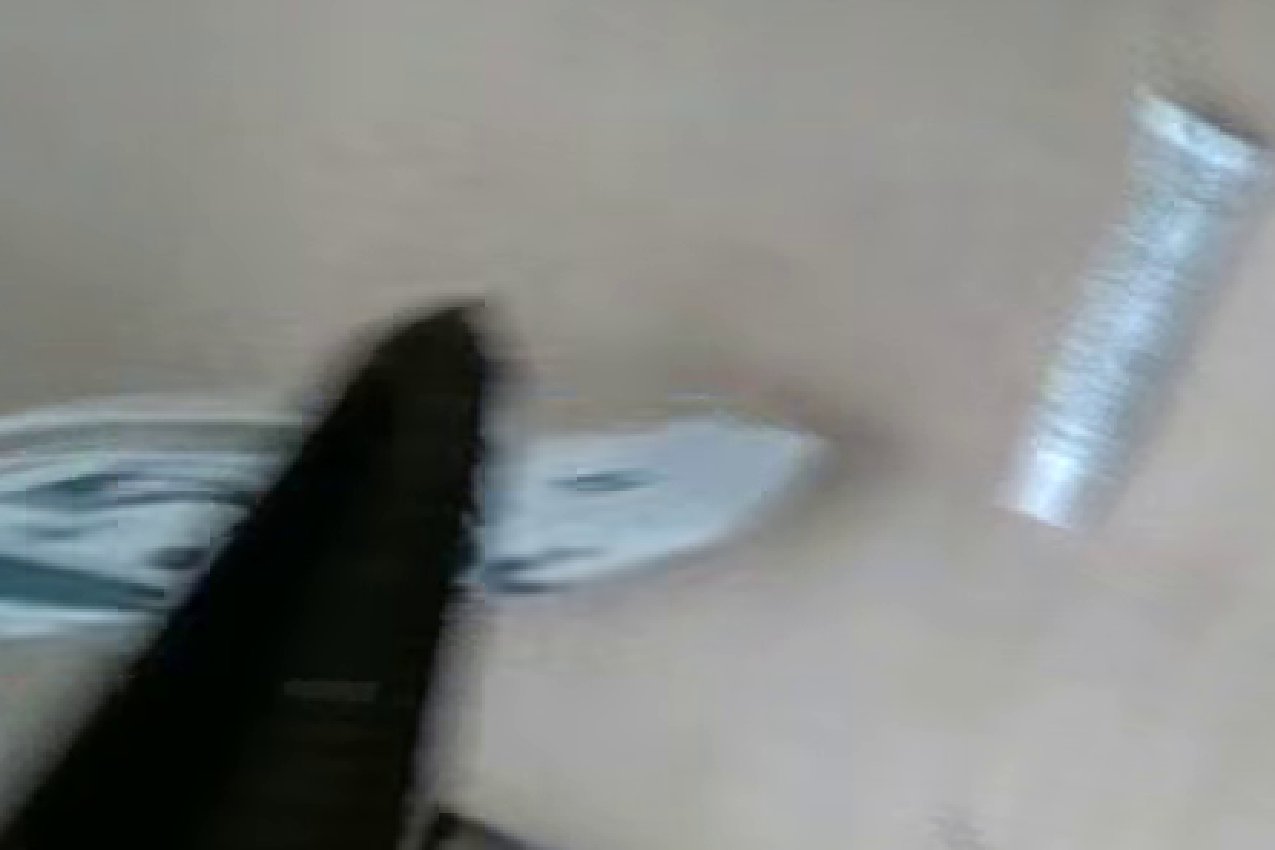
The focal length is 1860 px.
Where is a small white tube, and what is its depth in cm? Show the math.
Location: (1204, 173)
Opposite edges: (1077, 527), (1213, 121)
Size in the image = √((1213 - 1077)² + (527 - 121)²) = 428 px
Actual size ≈ 7.0 cm
Distance = focal length × actual size / size in the image = 1860 × 7.0 / 428 = 30.4 cm
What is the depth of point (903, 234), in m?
0.329
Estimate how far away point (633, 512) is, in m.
0.335
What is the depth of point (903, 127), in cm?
33.1
